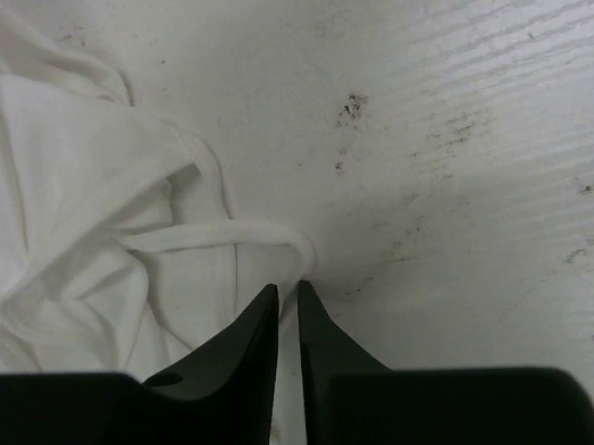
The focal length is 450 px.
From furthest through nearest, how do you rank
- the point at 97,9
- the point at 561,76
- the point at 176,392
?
the point at 97,9, the point at 561,76, the point at 176,392

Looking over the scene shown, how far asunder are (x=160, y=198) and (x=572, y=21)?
129 mm

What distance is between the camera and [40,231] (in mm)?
155

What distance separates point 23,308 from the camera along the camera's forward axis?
161mm

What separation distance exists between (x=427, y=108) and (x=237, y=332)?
0.265 ft

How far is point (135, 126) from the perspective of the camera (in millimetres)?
144

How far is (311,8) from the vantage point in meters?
0.135

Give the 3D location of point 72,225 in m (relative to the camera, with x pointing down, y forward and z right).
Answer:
(0.001, 0.147, -0.074)

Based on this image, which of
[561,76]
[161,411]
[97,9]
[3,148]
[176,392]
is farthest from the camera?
[97,9]

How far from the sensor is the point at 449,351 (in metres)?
0.136

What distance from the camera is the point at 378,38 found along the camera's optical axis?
0.129 metres

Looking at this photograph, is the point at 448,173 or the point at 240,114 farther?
the point at 240,114

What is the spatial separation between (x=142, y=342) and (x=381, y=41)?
134 mm

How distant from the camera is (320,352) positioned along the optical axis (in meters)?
0.088

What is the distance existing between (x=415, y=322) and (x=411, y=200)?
3.8cm

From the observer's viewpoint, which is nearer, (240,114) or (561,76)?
(561,76)

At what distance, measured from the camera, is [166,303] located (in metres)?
0.171

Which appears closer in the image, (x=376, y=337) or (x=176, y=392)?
(x=176, y=392)

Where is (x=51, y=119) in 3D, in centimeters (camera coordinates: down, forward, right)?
(-3.2, 14.1, -7.7)

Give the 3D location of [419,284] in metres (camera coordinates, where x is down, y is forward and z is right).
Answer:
(0.019, 0.136, 0.038)

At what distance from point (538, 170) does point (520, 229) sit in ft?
0.055

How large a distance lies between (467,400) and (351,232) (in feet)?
0.362

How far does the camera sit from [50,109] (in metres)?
0.140
